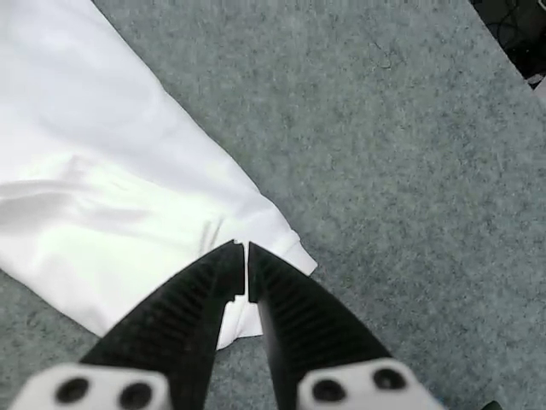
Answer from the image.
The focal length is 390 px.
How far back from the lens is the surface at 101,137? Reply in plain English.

Approximately 214 millimetres.

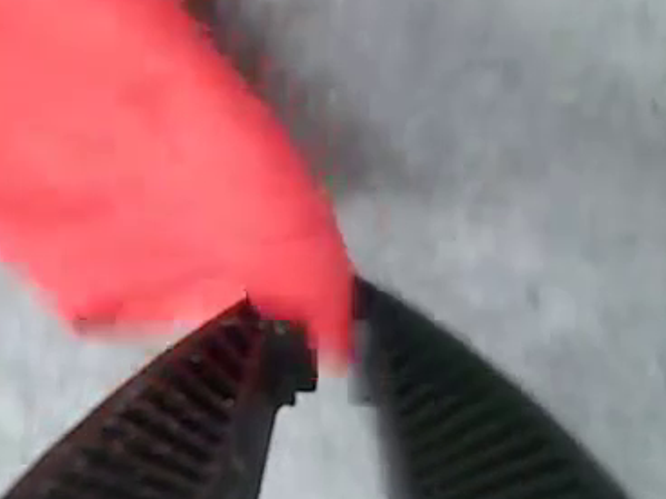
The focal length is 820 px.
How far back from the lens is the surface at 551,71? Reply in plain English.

Approximately 141 millimetres.

